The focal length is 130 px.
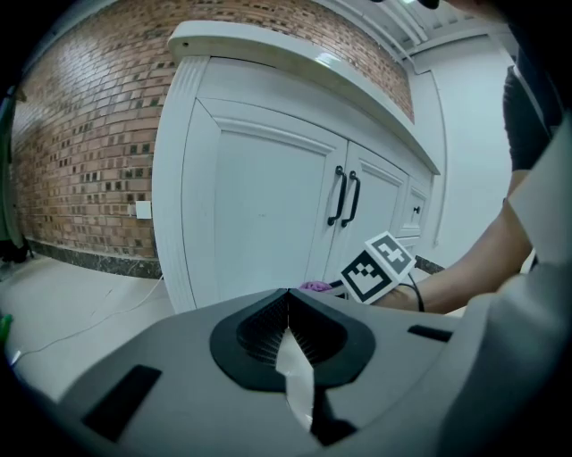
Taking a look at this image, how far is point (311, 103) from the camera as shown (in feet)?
0.64

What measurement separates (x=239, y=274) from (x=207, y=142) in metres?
0.23

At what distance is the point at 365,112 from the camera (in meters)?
0.23

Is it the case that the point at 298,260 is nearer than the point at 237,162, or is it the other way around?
the point at 237,162

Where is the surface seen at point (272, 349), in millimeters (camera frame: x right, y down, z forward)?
(-11, 94, 80)

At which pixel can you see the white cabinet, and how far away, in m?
(259, 214), 0.224 m

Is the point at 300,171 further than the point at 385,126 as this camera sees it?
No

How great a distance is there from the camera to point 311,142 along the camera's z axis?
0.713 feet

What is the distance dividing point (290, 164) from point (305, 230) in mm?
126

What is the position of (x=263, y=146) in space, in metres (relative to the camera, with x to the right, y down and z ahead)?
(-0.038, -0.125, 0.195)

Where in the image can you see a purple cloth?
(315,287)

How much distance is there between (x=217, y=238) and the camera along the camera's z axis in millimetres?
208

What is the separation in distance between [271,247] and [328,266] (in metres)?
0.15

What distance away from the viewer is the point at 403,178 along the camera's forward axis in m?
0.34

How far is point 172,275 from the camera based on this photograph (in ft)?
0.62

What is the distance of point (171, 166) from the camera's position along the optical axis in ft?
0.49

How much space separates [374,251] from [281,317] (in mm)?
130

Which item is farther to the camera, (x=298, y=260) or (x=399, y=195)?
(x=399, y=195)

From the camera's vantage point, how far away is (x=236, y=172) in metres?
0.19
